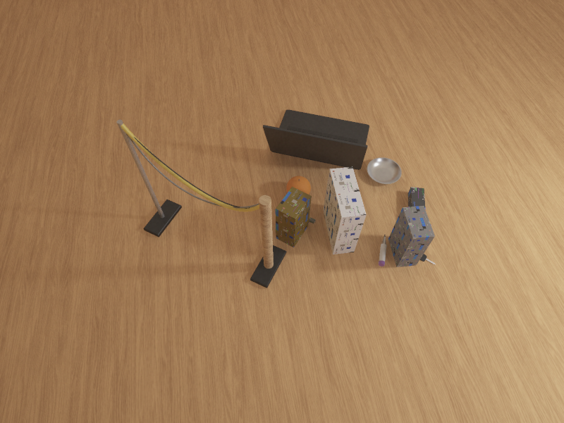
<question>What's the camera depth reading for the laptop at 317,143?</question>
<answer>around 1.24 m</answer>
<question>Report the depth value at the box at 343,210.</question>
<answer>around 1.03 m</answer>
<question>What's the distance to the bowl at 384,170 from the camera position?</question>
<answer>around 1.37 m</answer>
